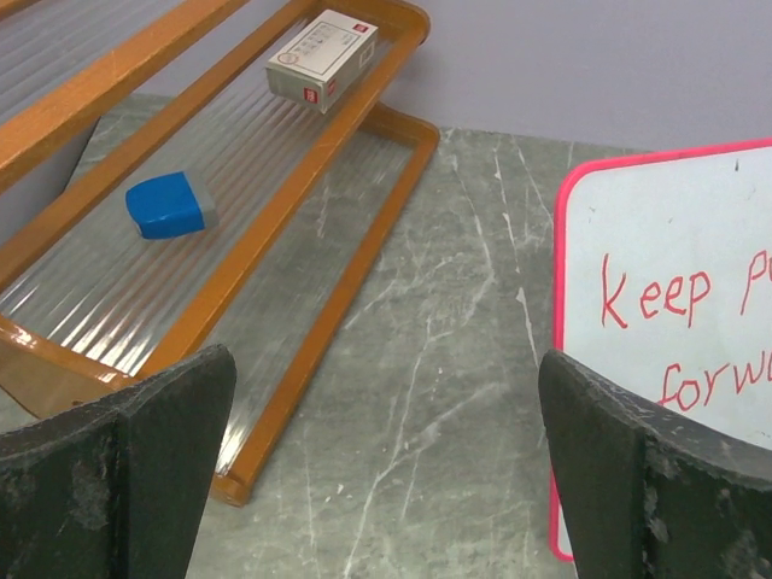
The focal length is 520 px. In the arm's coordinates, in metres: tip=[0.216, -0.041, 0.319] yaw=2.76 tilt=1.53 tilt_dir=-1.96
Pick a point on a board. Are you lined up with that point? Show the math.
Board: at (737, 247)
Spot straight below the gripper: (325, 556)
Error right in the image ≈ 0.259 m
Error up in the image ≈ 0.171 m
Image right, in the arm's axes = (cos(yaw), sin(yaw)) = (cos(2.76), sin(2.76)) = (-0.928, 0.372)
Image up, in the arm's axes = (-sin(yaw), cos(yaw)) = (-0.372, -0.928)
Move = error right × image right + error up × image up = 0.259 × (-0.928, 0.372) + 0.171 × (-0.372, -0.928) = (-0.304, -0.062) m
Target = tip + move = (0.216, -0.041) + (-0.304, -0.062) = (-0.088, -0.103) m
Distance to move = √((-0.304)² + (-0.062)²) = 0.310 m
Lined up (within 0.02 m)? 0.310 ≥ 0.02, so no
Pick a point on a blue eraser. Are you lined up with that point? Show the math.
Blue eraser: at (169, 204)
Spot straight below the gripper: (325, 556)
Error right in the image ≈ -0.134 m
Error up in the image ≈ 0.181 m
Image right, in the arm's axes = (cos(yaw), sin(yaw)) = (cos(2.76), sin(2.76)) = (-0.928, 0.372)
Image up, in the arm's axes = (-sin(yaw), cos(yaw)) = (-0.372, -0.928)
Move = error right × image right + error up × image up = -0.134 × (-0.928, 0.372) + 0.181 × (-0.372, -0.928) = (0.057, -0.218) m
Target = tip + move = (0.216, -0.041) + (0.057, -0.218) = (0.273, -0.259) m
Distance to move = √(0.057² + (-0.218)²) = 0.225 m
Lined up (within 0.02 m)? 0.225 ≥ 0.02, so no
